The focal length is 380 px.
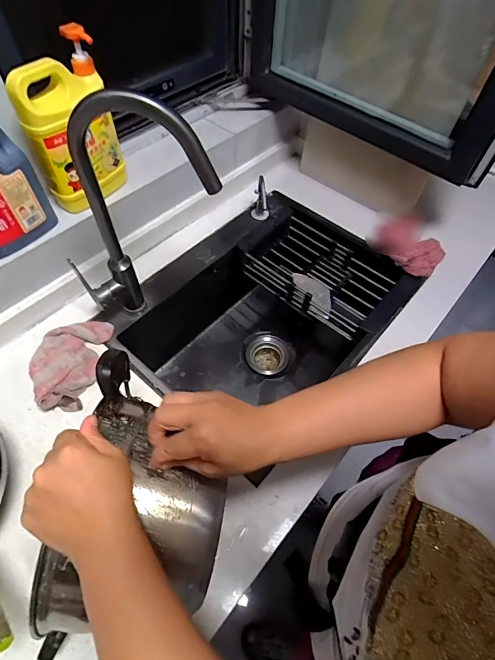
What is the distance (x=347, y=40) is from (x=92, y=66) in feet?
1.921

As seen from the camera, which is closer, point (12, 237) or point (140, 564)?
point (140, 564)

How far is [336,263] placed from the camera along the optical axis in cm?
91.7

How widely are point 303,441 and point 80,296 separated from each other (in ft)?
1.877

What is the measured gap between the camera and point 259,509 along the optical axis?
560mm

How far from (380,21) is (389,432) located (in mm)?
848

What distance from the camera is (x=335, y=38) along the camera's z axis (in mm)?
838

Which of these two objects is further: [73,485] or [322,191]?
[322,191]

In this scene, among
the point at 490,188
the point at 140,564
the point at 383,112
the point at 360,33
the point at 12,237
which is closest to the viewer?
the point at 140,564

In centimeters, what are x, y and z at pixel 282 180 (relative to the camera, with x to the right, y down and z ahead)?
(8.7, -37.2, 93.7)

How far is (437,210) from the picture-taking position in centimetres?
94.5

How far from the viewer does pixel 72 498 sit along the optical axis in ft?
0.955

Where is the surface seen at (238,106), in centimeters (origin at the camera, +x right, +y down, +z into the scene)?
(-2.1, -51.4, 86.6)

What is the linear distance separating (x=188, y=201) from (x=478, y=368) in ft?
2.233

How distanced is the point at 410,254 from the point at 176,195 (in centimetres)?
60.5

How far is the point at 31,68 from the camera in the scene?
1.766ft

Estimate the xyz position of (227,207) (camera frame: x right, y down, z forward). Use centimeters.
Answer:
(-4.8, -29.5, 90.3)

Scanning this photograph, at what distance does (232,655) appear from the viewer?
39.09 inches

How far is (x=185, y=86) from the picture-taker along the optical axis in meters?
0.844

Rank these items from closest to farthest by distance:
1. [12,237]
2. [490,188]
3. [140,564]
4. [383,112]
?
[140,564] < [12,237] < [383,112] < [490,188]

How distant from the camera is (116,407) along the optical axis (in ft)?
1.421

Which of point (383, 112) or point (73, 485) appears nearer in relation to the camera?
point (73, 485)

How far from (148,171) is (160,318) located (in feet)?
1.100
